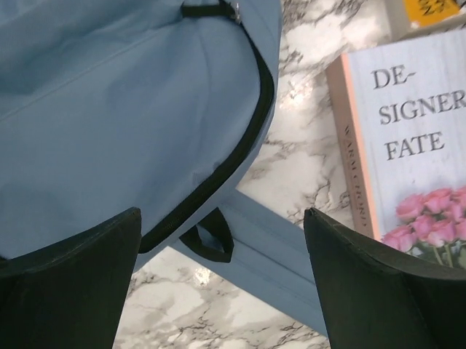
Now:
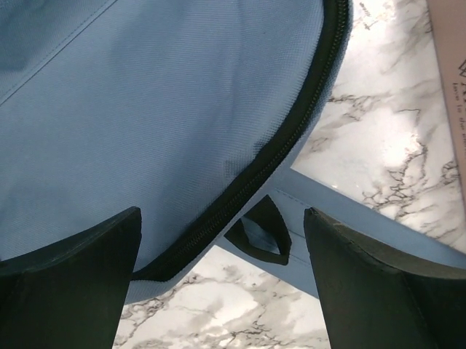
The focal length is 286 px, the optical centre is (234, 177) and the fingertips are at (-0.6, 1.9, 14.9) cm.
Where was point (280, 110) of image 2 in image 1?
[232, 142]
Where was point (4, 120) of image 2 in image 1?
[4, 131]
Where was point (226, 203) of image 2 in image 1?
[190, 202]
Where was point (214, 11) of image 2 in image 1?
[190, 74]
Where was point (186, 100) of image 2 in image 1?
[163, 132]
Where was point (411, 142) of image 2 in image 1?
[319, 177]
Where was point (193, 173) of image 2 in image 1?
[166, 183]
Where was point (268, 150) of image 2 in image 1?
[222, 167]
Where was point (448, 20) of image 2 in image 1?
[338, 101]
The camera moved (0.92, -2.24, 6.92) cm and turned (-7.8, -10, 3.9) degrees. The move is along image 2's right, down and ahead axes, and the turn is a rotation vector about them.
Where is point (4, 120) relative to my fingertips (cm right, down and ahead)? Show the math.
Match in image 1: (4, 131)
Lens distortion: small
Without the rotation = (4, 131) rotated by (7.8, 10, -3.9) degrees = (69, 111)
Disparity in x = 69 - 4 = 65 px
Pixels from centre = 69 - 234 = -165 px
Depth = (focal length × move right - pixels from centre × move ahead) / disparity = (286 × 0.92 - (-165) × 6.92) / 65 = (263.12 - (-1141.8)) / 65 = 1404.92 / 65 = 21.6 cm
Right of the camera ≈ -17.7 cm
Down from the camera ≈ -4.4 cm
From the fingertips = (right, down, depth) - fingertips = (-17.7, -4.4, 21.6) - (-0.6, 1.9, 14.9) = (-17.1, -6.3, 6.7) cm
Between the fingers? no
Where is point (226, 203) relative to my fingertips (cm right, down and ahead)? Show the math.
Match in image 1: (190, 202)
Lens distortion: small
Without the rotation = (190, 202) rotated by (7.8, 10, -3.9) degrees = (241, 164)
Disparity in y = 164 - 203 = -39 px
Pixels from centre = 164 - 177 = -13 px
Depth = (focal length × move down - pixels from centre × move ahead) / disparity = (286 × (-2.24) - (-13) × 6.92) / (-39) = (-640.64 - (-89.96)) / (-39) = -550.68 / (-39) = 14.1 cm
Right of the camera = (x - centre x) × depth / focal length = (226 - 234) × 14.1 / 286 = -0.4 cm
Down from the camera = (y - centre y) × depth / focal length = (203 - 177) × 14.1 / 286 = 1.3 cm
From the fingertips = (right, down, depth) - fingertips = (-0.4, 1.3, 14.1) - (-0.6, 1.9, 14.9) = (0.2, -0.6, -0.8) cm
Between the fingers? maybe
